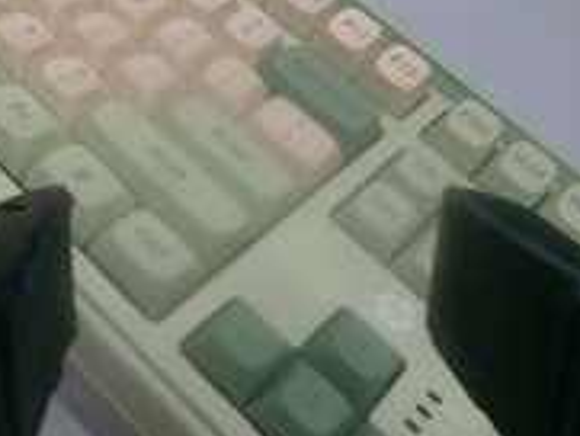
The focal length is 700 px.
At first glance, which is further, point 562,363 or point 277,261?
point 277,261

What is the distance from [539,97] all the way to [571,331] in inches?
10.01

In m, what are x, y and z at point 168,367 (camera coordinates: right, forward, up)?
(-0.026, 0.145, -0.031)

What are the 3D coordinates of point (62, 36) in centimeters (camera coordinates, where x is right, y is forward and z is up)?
(-6.3, 18.6, 5.0)

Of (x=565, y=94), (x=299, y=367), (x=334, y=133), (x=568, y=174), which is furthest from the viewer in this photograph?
(x=565, y=94)

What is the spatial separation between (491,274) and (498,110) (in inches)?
6.09

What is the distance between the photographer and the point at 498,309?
90 millimetres

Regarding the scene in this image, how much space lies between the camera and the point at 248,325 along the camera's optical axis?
0.496 ft

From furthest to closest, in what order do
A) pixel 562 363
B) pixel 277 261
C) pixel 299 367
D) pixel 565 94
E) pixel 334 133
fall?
pixel 565 94 → pixel 334 133 → pixel 277 261 → pixel 299 367 → pixel 562 363

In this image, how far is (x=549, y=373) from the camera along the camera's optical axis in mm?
81

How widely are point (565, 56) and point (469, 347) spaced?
28.1cm

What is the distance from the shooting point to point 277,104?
0.630ft

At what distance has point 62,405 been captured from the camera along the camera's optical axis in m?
0.153

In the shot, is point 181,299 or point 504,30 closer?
point 181,299

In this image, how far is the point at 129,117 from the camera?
172mm

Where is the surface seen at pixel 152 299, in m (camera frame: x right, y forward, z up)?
(-0.030, 0.150, -0.018)

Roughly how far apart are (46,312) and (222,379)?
66 mm

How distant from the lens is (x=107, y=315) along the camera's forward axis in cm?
14.7

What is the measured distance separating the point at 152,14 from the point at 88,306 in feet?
0.302

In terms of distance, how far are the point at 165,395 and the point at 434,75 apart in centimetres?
14.3

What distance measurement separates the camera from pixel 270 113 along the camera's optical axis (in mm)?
190

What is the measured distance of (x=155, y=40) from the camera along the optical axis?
0.195 meters

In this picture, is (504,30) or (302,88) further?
(504,30)
